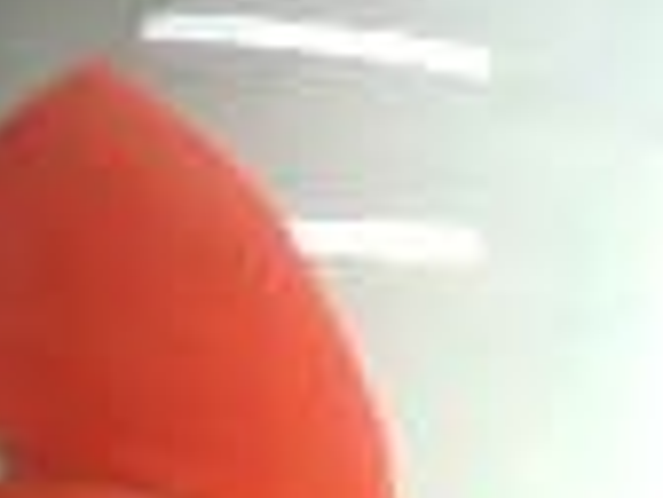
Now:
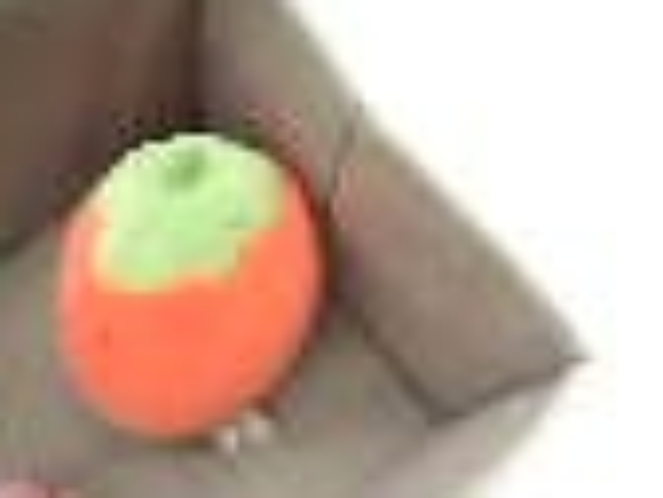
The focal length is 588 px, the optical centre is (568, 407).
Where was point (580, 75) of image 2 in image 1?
out of view
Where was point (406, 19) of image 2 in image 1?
out of view
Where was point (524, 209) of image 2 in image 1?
out of view
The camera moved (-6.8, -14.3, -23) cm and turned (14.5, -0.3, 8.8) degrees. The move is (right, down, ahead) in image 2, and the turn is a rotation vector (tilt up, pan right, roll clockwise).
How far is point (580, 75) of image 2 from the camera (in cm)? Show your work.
Same point in image 1: out of view, so can't triangulate
Estimated depth ~ 41.6 cm
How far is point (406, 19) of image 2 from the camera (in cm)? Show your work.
Same point in image 1: out of view, so can't triangulate
Estimated depth ~ 35.3 cm
